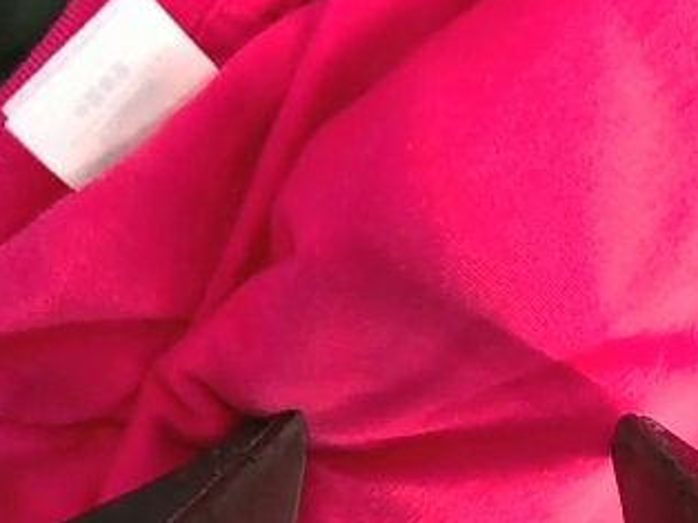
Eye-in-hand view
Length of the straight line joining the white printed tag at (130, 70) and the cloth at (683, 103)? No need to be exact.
About 3 inches, straight-line.
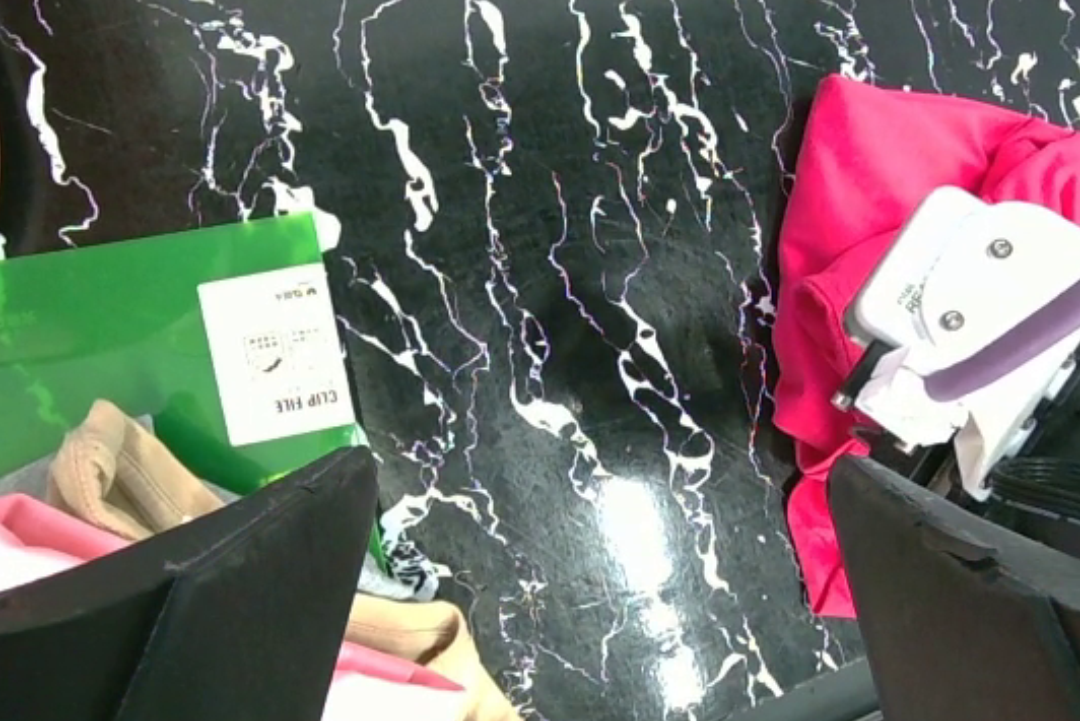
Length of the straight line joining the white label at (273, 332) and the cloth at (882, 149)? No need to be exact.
About 12 inches, straight-line.
